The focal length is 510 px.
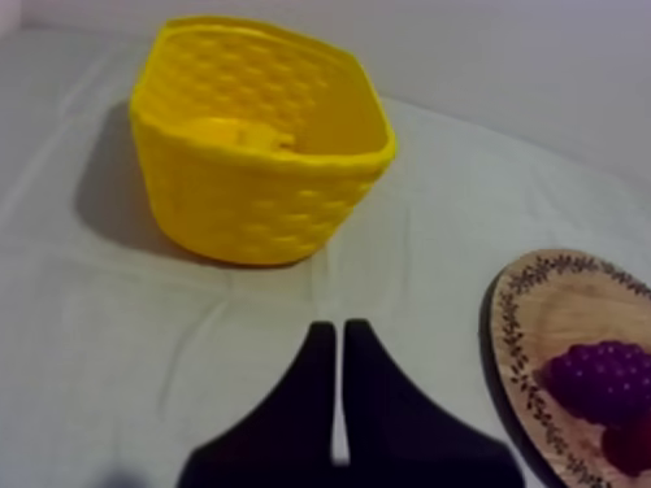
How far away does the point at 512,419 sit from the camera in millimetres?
340

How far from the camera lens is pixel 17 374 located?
0.862 ft

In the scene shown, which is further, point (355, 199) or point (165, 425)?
point (355, 199)

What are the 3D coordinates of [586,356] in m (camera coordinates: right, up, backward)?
(0.208, -0.090, -0.356)

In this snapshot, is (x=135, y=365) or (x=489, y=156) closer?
(x=135, y=365)

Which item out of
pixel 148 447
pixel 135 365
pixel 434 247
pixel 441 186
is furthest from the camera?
pixel 441 186

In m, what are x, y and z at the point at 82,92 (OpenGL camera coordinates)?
(-0.283, 0.176, -0.517)

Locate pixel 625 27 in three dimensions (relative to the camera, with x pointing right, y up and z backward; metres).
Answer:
(0.457, 0.332, -0.615)

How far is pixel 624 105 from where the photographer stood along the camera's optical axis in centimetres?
69.2

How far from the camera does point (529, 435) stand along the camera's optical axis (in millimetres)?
320

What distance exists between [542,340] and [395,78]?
0.43 meters

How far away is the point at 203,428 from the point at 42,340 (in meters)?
0.12

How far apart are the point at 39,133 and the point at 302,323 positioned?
0.33 meters

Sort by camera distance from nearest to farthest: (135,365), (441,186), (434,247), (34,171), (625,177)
1. (135,365)
2. (34,171)
3. (434,247)
4. (441,186)
5. (625,177)

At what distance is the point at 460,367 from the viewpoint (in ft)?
1.21

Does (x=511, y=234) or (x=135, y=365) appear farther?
(x=511, y=234)

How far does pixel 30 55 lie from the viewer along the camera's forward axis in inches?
21.74

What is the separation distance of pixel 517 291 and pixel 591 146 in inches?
17.70

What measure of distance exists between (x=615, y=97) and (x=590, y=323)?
44.1 centimetres

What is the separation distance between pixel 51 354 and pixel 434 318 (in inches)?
11.47

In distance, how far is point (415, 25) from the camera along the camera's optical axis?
2.088 ft

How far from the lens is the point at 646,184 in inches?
30.80

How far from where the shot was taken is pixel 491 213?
553mm
